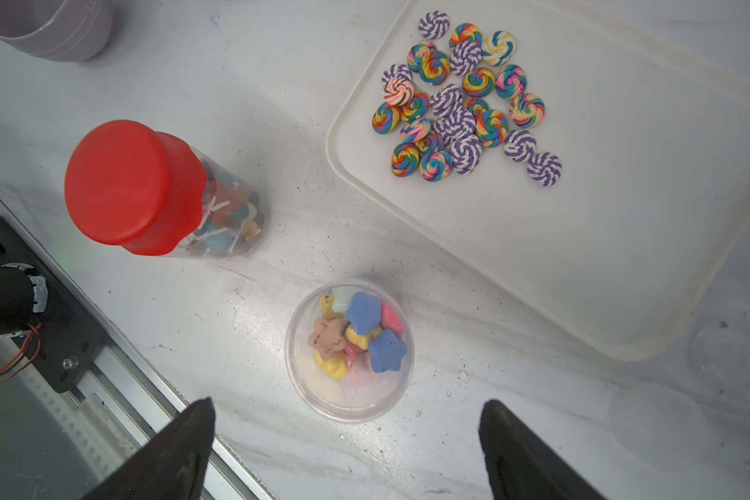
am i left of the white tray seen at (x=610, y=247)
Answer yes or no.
yes
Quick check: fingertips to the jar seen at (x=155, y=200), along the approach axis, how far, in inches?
3.4
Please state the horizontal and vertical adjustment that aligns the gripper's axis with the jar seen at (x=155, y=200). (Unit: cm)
left by 10.3, up by 4.0
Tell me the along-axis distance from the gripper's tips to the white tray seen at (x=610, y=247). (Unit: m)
0.149
